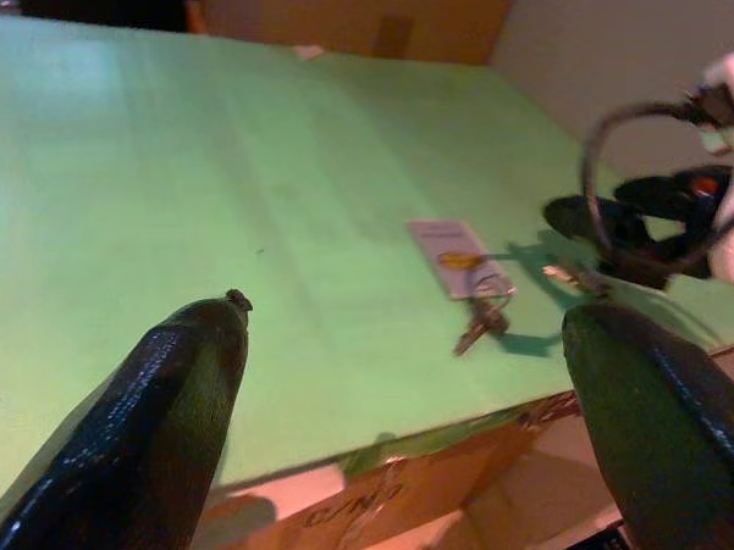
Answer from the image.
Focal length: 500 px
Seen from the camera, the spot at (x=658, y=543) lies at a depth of 69 millimeters.
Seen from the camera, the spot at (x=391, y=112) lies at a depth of 519 millimeters.
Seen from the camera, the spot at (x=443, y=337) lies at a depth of 308 millimeters.
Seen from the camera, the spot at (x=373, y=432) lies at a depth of 250 millimeters.
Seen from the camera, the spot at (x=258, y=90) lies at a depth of 473 millimeters.
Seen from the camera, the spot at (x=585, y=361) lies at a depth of 92 millimeters.
